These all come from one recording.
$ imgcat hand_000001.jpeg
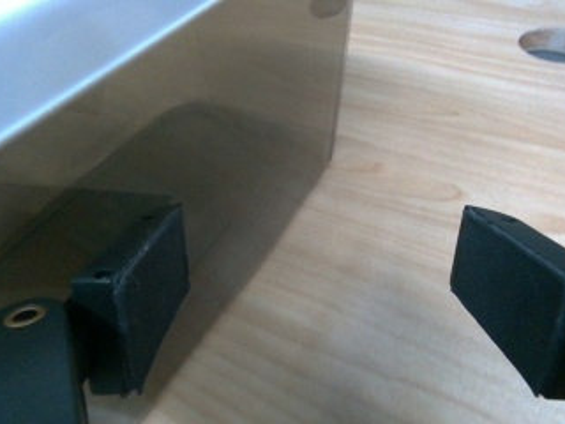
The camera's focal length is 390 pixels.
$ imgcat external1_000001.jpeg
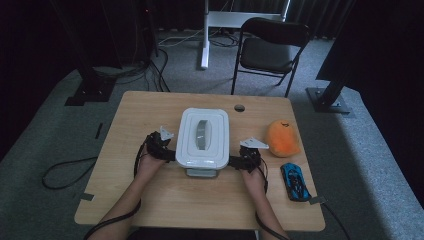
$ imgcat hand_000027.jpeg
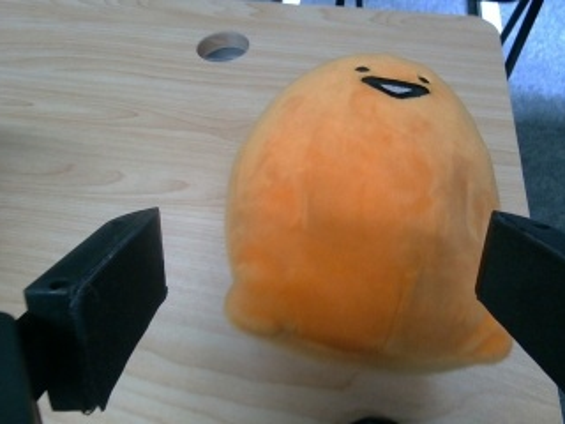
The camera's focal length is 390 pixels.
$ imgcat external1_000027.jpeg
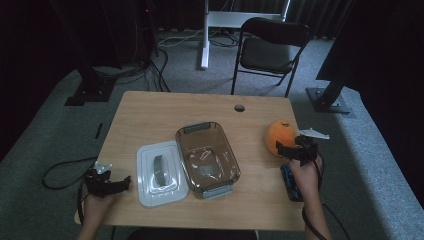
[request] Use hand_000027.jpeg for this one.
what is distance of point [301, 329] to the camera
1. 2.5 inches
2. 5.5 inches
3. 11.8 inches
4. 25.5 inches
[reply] 2.
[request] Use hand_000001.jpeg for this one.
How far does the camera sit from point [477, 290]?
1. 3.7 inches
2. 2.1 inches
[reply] 1.
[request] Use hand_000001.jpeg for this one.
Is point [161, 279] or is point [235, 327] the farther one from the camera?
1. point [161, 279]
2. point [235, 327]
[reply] 2.
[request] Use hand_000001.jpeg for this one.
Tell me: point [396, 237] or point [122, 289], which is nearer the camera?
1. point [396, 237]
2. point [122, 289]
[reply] 2.
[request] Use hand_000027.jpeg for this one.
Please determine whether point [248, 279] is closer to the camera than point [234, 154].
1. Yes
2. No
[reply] 1.
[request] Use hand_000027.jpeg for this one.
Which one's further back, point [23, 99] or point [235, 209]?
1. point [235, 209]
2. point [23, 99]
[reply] 2.
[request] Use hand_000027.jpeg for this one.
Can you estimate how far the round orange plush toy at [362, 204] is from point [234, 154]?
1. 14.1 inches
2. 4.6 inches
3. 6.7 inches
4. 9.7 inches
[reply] 3.
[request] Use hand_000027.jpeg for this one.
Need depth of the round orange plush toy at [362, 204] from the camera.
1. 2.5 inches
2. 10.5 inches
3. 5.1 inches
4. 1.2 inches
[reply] 3.
